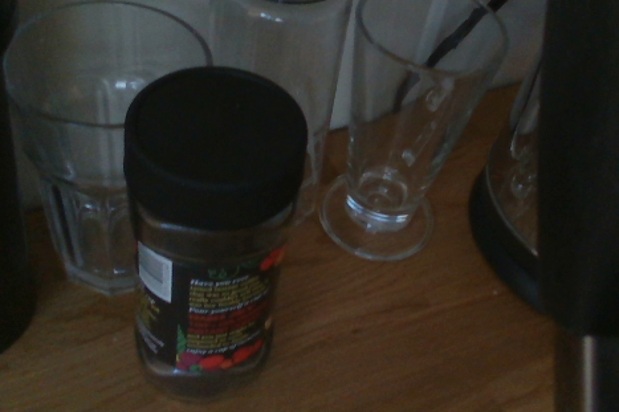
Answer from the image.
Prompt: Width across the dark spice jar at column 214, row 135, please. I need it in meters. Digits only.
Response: 0.055

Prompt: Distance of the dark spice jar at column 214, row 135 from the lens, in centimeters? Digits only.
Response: 28.8

